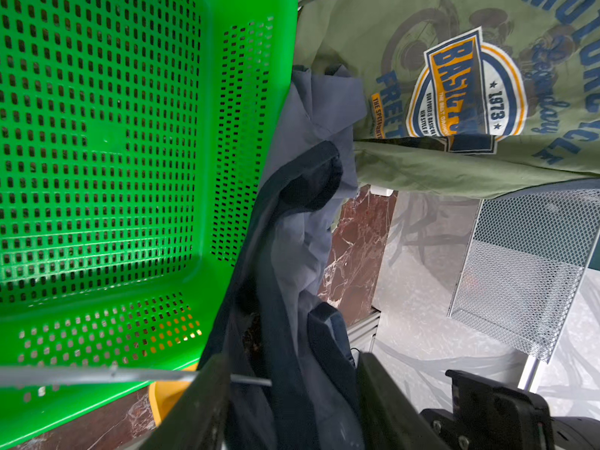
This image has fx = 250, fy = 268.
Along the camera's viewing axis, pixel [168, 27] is 239 millimetres out.
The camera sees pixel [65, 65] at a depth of 197 millimetres.
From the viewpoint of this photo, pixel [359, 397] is 100 millimetres away.
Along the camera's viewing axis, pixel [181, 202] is 288 millimetres out.
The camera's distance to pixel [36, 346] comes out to 200 millimetres.
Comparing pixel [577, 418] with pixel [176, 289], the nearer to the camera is pixel [577, 418].
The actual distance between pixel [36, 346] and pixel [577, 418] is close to 430 millimetres.
